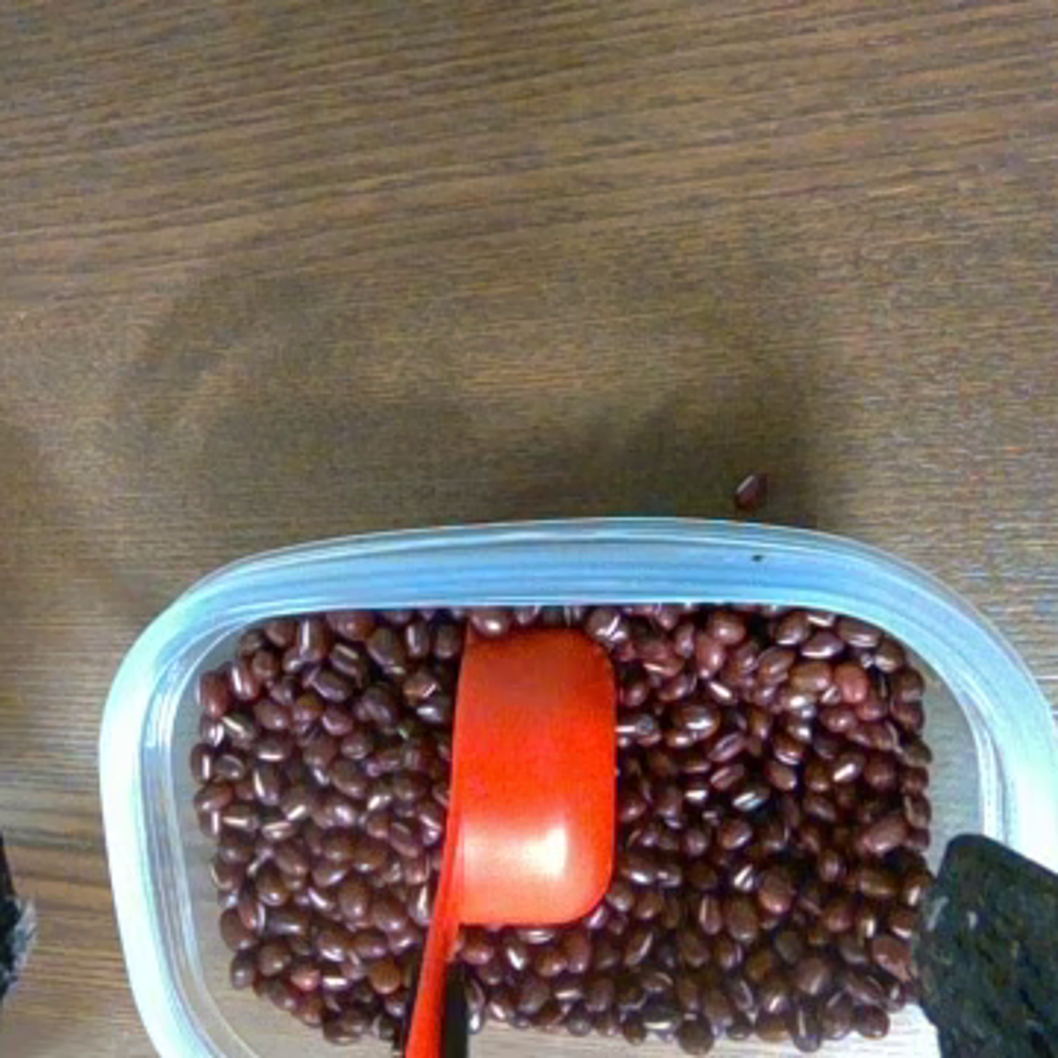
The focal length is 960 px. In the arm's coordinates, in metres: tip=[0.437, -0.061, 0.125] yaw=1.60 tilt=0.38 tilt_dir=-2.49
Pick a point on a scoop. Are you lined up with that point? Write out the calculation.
Scoop: at (536, 703)
Where the gripper would land: (578, 677)
Offset right in the picture: about -0.007 m
Offset up in the picture: about -0.004 m
Picture right, in the arm's axes = (cos(yaw), sin(yaw)) = (cos(1.60), sin(1.60)) = (-0.029, 1.000)
Picture up, in the arm's axes = (-sin(yaw), cos(yaw)) = (-1.000, -0.029)
Move = offset right * picture right + offset up * picture up = -0.007 * (-0.029, 1.000) + (-0.004) * (-1.000, -0.029) = (0.004, -0.007) m
New position = tip + move = (0.437, -0.061) + (0.004, -0.007) = (0.441, -0.068) m
Distance to move = sqrt(0.004^2 + (-0.007)^2) = 0.008 m
Lined up (within 0.02 m)? 0.008 < 0.02, so yes
